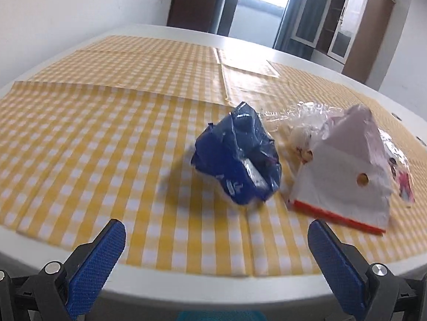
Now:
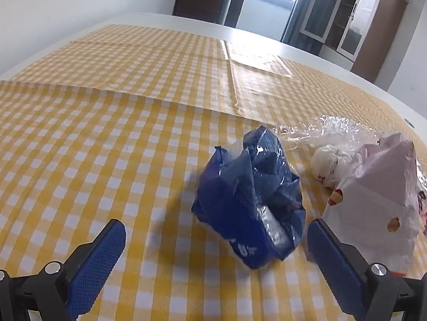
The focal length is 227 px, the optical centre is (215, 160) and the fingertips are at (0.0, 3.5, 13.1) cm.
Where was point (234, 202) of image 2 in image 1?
[221, 148]
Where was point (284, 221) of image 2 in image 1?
[264, 172]
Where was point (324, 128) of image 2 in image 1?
[300, 112]
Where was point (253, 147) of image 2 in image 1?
[234, 112]
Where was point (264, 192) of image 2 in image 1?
[245, 146]
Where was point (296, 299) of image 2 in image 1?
[279, 236]
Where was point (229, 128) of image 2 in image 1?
[220, 115]
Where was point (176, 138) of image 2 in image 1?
[177, 122]
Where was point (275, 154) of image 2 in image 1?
[251, 118]
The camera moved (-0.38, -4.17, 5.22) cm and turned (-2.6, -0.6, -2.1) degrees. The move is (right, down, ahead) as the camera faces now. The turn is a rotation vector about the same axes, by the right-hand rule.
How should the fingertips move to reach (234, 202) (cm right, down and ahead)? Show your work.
Match in image 1: (221, 148)
Lens distortion: small
With the camera's turn undone = (221, 148) rotated by (2.6, 0.6, 2.1) degrees = (224, 138)
Parallax in y = 138 - 202 = -64 px
Pixels from centre = 138 - 160 = -22 px
Depth = (focal length * move down - pixels from centre * move ahead) / parallax = (227 * (-4.17) - (-22) * 5.22) / (-64) = (-946.59 - (-114.84)) / (-64) = -831.75 / (-64) = 13.0 cm
Right of the camera = (x - centre x) * depth / focal length = (234 - 215) * 13.0 / 227 = 1.1 cm
Down from the camera = (y - centre y) * depth / focal length = (202 - 160) * 13.0 / 227 = 2.4 cm
From the fingertips = (right, down, depth) - fingertips = (1.1, 2.4, 13.0) - (0.0, 3.5, 13.1) = (1.1, -1.1, -0.1) cm
Between the fingers? maybe
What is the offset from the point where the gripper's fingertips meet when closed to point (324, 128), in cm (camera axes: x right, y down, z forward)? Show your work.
Match in image 1: (300, 112)
Lens distortion: large, but it mostly cancels out here
With the camera's turn undone = (300, 112) rotated by (2.6, 0.6, 2.1) degrees = (306, 104)
Parallax in y = 104 - 128 = -24 px
Pixels from centre = 104 - 160 = -56 px
Depth = (focal length * move down - pixels from centre * move ahead) / parallax = (227 * (-4.17) - (-56) * 5.22) / (-24) = (-946.59 - (-292.32)) / (-24) = -654.27 / (-24) = 27.3 cm
Right of the camera: about 14.2 cm
Down from the camera: about -4.1 cm
From the fingertips = (right, down, depth) - fingertips = (14.2, -4.1, 27.3) - (0.0, 3.5, 13.1) = (14.2, -7.6, 14.2) cm
Between the fingers? no
